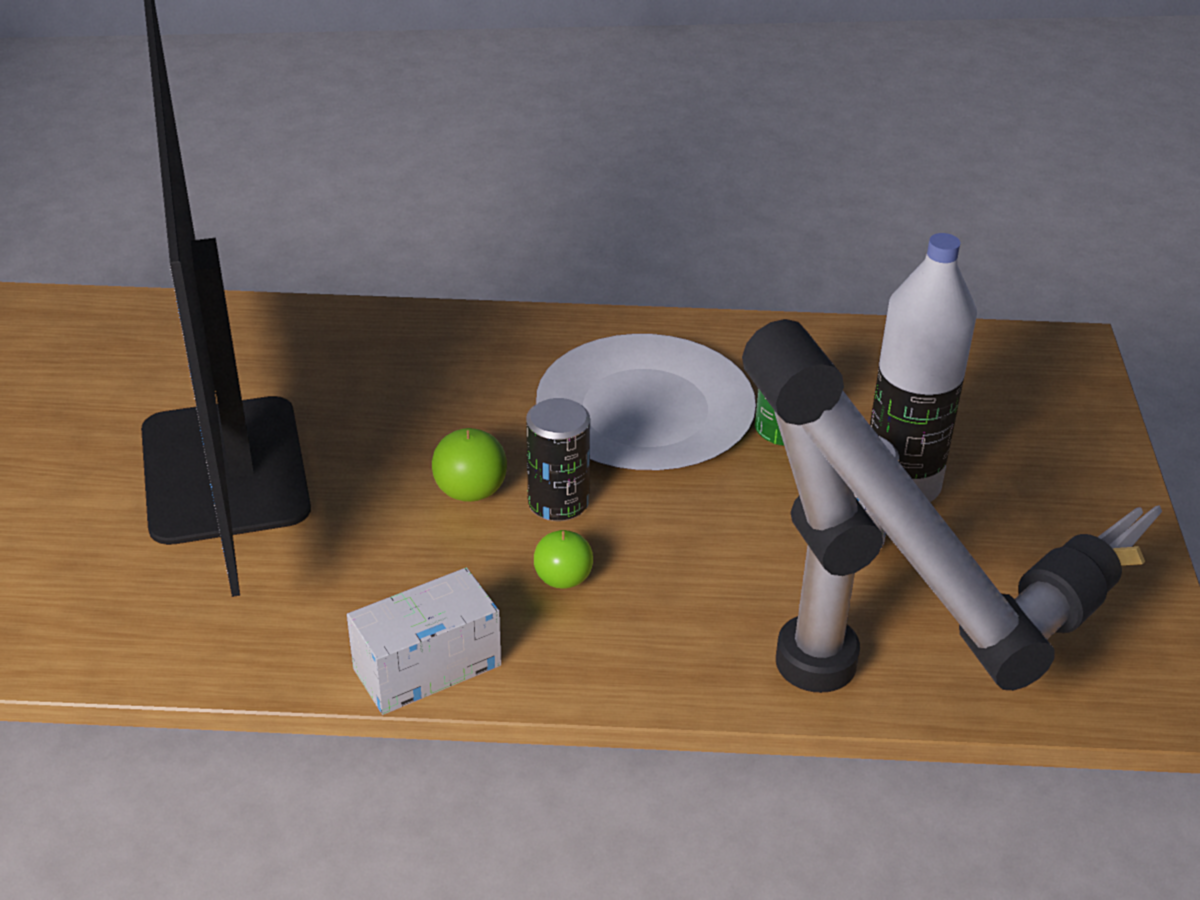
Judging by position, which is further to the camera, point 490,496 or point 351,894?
point 351,894

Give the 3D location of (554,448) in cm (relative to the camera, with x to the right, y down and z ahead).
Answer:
(-4.7, -0.2, 165.1)

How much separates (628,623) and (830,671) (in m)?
0.211

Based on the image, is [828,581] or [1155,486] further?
[1155,486]

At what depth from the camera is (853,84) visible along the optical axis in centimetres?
407.4

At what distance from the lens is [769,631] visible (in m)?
1.603

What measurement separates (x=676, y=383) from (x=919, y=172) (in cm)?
203.6

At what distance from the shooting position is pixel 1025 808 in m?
2.357

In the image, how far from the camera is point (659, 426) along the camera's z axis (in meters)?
1.840

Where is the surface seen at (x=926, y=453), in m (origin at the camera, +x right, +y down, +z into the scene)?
(0.344, 0.004, 1.700)

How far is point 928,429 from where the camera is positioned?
167.8 cm

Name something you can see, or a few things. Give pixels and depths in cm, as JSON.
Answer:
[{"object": "box", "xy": [424, 640], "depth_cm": 148.2}, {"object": "monitor", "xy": [175, 433], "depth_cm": 180.7}]

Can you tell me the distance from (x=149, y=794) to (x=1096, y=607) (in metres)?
1.448

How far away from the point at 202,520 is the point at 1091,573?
0.898 metres

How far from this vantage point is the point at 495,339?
1970 mm

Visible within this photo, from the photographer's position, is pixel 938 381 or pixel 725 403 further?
pixel 725 403

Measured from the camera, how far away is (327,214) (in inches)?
140.39

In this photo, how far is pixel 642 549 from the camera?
66.54 inches
